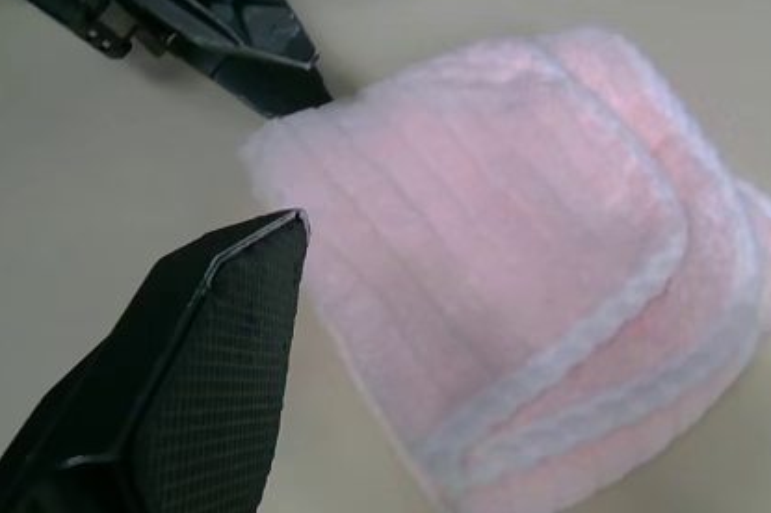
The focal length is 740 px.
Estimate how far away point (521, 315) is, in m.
0.198
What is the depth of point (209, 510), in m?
0.067
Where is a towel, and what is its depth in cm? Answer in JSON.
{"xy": [545, 276], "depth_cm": 20.4}
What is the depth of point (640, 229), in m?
0.211
